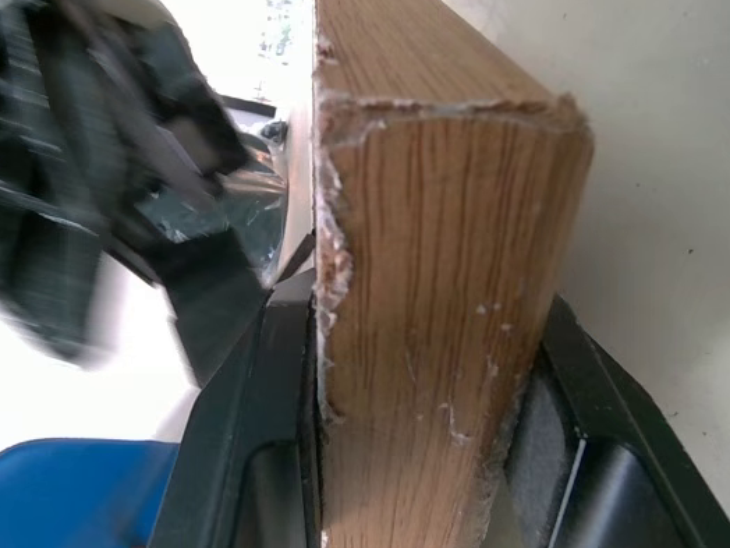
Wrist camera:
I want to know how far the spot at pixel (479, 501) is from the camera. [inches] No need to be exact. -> 3 inches.
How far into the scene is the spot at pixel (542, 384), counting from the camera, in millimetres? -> About 68 millimetres from the camera.
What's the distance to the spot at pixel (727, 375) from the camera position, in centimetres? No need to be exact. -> That's 8 centimetres.
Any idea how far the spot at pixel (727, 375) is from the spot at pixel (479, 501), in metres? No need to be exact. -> ~0.04 metres
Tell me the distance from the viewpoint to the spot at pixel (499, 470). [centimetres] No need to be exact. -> About 8 centimetres.
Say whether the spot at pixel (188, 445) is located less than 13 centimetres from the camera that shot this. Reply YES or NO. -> YES
